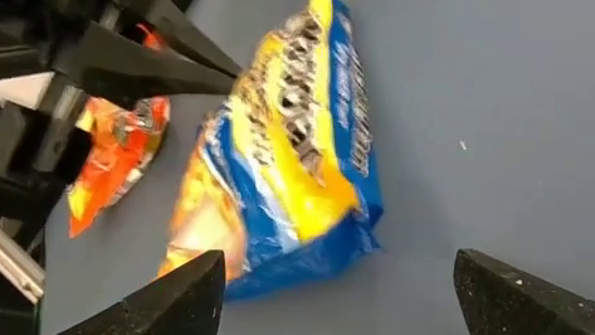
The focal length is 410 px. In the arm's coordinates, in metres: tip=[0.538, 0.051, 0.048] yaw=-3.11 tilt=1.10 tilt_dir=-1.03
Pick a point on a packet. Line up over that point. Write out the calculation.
Packet: at (281, 204)
Spot straight below the gripper: (423, 301)
Offset right in the picture ≈ -0.030 m
Offset up in the picture ≈ 0.033 m
Picture right, in the arm's axes = (cos(yaw), sin(yaw)) = (cos(-3.11), sin(-3.11)) = (-1.000, -0.032)
Picture up, in the arm's axes = (-sin(yaw), cos(yaw)) = (0.032, -1.000)
Move = offset right * picture right + offset up * picture up = -0.030 * (-1.000, -0.032) + 0.033 * (0.032, -1.000) = (0.031, -0.032) m
Target = tip + move = (0.538, 0.051) + (0.031, -0.032) = (0.569, 0.019) m
Length of the move = sqrt(0.031^2 + (-0.032)^2) = 0.045 m
Lined up before the move (within 0.02 m)? 0.045 >= 0.02, so no
